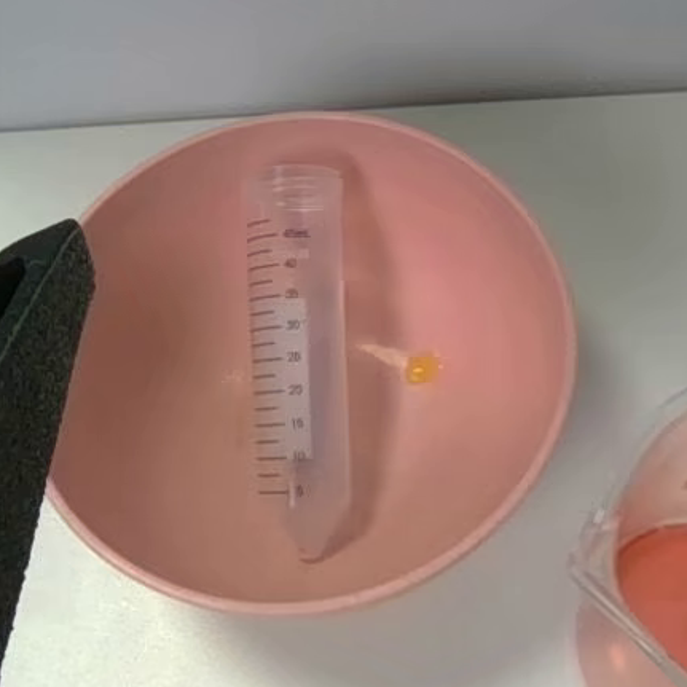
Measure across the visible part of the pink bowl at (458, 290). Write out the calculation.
Actual size ≈ 14.8 cm
Edge pixels: (286, 614), (352, 115)
Apparent size = √((352 - 286)² + (614 - 115)²) = 503 px
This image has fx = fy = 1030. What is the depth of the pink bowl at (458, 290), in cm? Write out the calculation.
Depth = focal length × actual size / apparent size = 1030 × 14.8 / 503 = 30.3 cm
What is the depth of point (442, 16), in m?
0.372
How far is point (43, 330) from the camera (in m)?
0.105
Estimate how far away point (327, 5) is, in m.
0.364
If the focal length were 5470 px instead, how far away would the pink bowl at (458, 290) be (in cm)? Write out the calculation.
Depth = focal length × actual size / apparent size = 5470 × 14.8 / 503 = 160.9 cm
